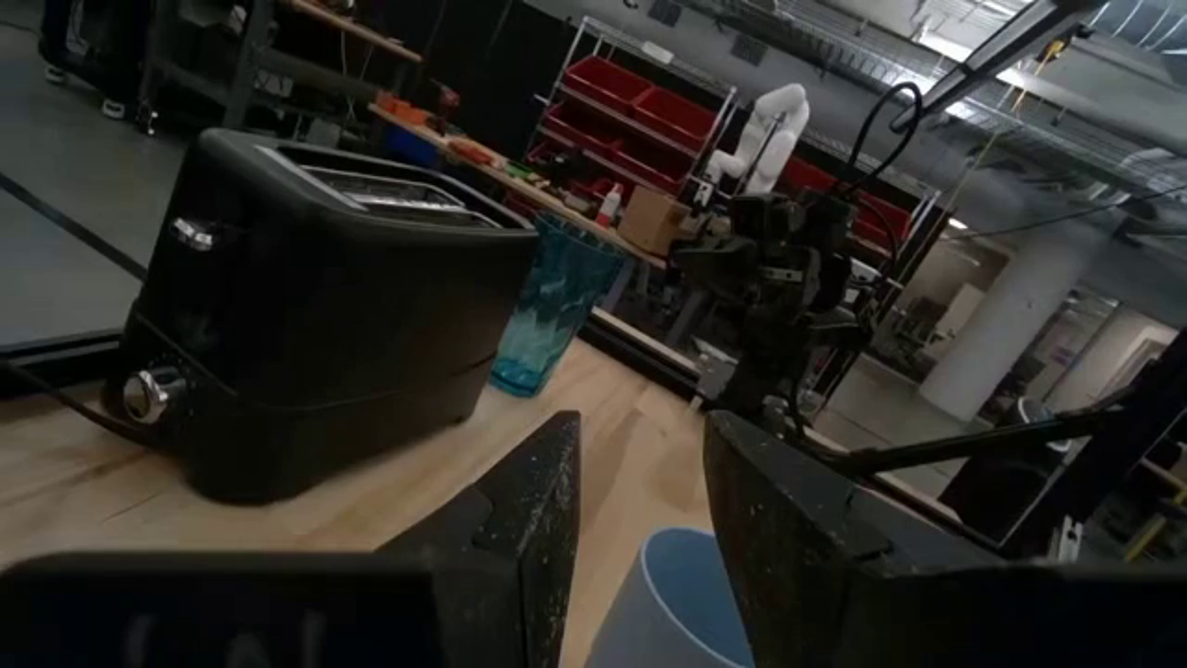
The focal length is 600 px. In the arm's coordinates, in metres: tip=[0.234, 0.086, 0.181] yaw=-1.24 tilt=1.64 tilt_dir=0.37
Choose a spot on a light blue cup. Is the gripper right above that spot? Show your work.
Light blue cup: pixel (674, 620)
Where the gripper would land: below the picture
Gap right in the picture ≈ 0.065 m
Gap up in the picture ≈ 0.085 m
Picture right, in the arm's axes = (cos(yaw), sin(yaw)) = (cos(-1.24), sin(-1.24)) = (0.325, -0.946)
Picture up, in the arm's axes = (-sin(yaw), cos(yaw)) = (0.946, 0.325)
Move = gap right · picture right + gap up · picture up = 0.065 · (0.325, -0.946) + 0.085 · (0.946, 0.325) = (0.102, -0.034) m
New position = tip + move = (0.234, 0.086) + (0.102, -0.034) = (0.336, 0.052) m
Distance to move = √(0.102² + (-0.034)²) = 0.108 m
Lined up (within 0.02 m)? 0.108 ≥ 0.02, so no
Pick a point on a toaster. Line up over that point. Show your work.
Toaster: pixel (323, 307)
Where the gripper would land: below the picture
Gap right in the picture ≈ -0.121 m
Gap up in the picture ≈ 0.175 m
Picture right, in the arm's axes = (cos(yaw), sin(yaw)) = (cos(-1.24), sin(-1.24)) = (0.325, -0.946)
Picture up, in the arm's axes = (-sin(yaw), cos(yaw)) = (0.946, 0.325)
Move = gap right · picture right + gap up · picture up = -0.121 · (0.325, -0.946) + 0.175 · (0.946, 0.325) = (0.126, 0.171) m
New position = tip + move = (0.234, 0.086) + (0.126, 0.171) = (0.360, 0.257) m
Distance to move = √(0.126² + 0.171²) = 0.212 m
Lined up before the move (within 0.02 m)? 0.212 ≥ 0.02, so no
